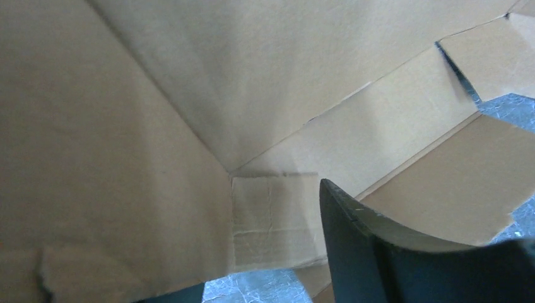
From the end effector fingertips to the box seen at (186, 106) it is 6.0 cm.
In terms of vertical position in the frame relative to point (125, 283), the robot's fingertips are further up.
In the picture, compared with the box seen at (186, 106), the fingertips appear lower.
